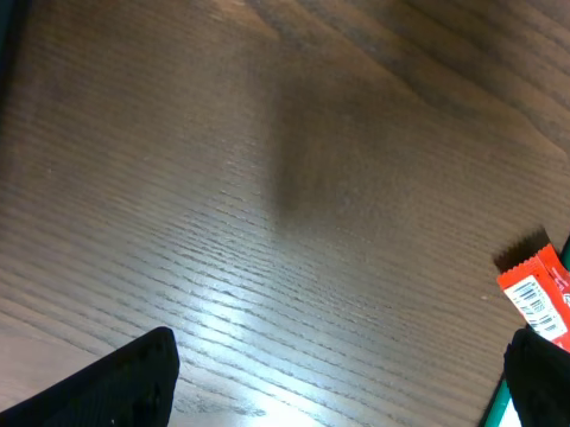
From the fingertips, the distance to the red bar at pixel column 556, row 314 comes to 14.3cm.
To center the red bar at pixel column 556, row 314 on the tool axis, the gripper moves 10.7cm right and 5.5cm down.
